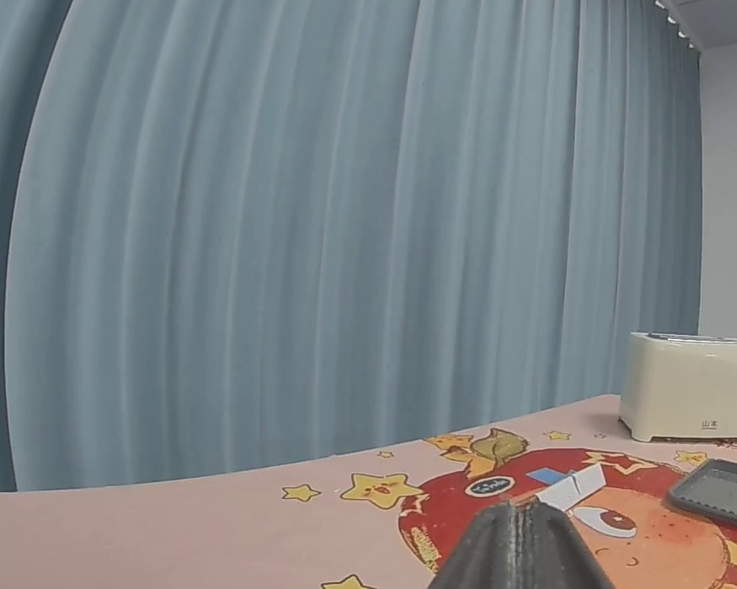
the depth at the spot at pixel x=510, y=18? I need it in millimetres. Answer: ~1288mm
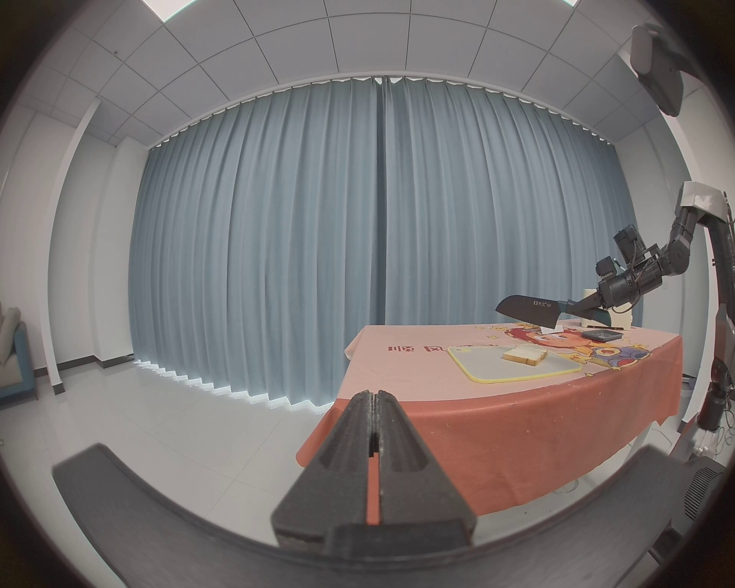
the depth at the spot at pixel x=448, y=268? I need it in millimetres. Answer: ~1252mm
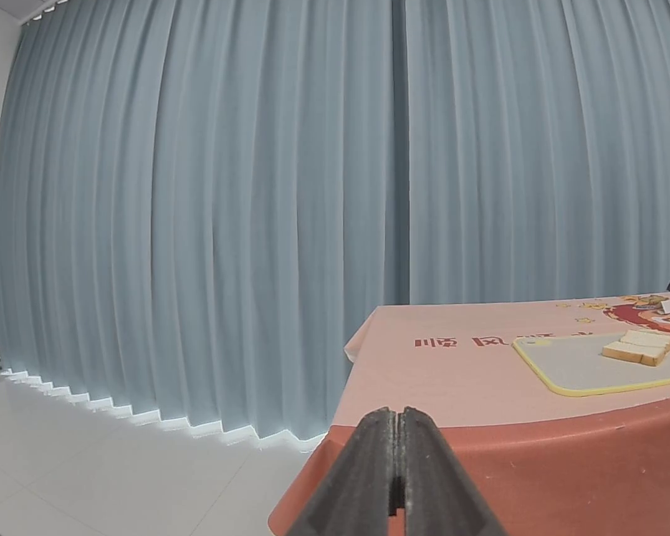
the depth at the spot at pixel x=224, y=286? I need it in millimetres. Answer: ~1453mm
